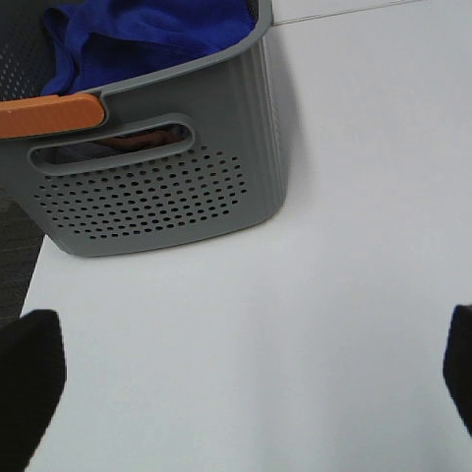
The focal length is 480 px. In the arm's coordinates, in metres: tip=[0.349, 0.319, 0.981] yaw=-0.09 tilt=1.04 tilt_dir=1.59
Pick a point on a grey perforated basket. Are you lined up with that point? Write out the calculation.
Grey perforated basket: at (153, 197)
Where the gripper would land, going straight down: below the picture
Error right in the picture ~ -0.110 m
Error up in the picture ~ 0.207 m
Picture right, in the arm's axes = (cos(yaw), sin(yaw)) = (cos(-0.09), sin(-0.09)) = (0.996, -0.090)
Picture up, in the arm's axes = (-sin(yaw), cos(yaw)) = (0.090, 0.996)
Move = error right * picture right + error up * picture up = -0.110 * (0.996, -0.090) + 0.207 * (0.090, 0.996) = (-0.091, 0.216) m
New position = tip + move = (0.349, 0.319) + (-0.091, 0.216) = (0.258, 0.535) m
Length of the move = sqrt((-0.091)**2 + 0.216**2) = 0.234 m
Lined up (within 0.02 m)? 0.234 >= 0.02, so no
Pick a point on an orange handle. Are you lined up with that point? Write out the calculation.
Orange handle: at (22, 118)
Where the gripper would land, going straight down: below the picture
Error right in the picture ~ -0.160 m
Error up in the picture ~ 0.190 m
Picture right, in the arm's axes = (cos(yaw), sin(yaw)) = (cos(-0.09), sin(-0.09)) = (0.996, -0.090)
Picture up, in the arm's axes = (-sin(yaw), cos(yaw)) = (0.090, 0.996)
Move = error right * picture right + error up * picture up = -0.160 * (0.996, -0.090) + 0.190 * (0.090, 0.996) = (-0.142, 0.204) m
New position = tip + move = (0.349, 0.319) + (-0.142, 0.204) = (0.207, 0.523) m
Length of the move = sqrt((-0.142)**2 + 0.204**2) = 0.249 m
Lined up (within 0.02 m)? 0.249 >= 0.02, so no
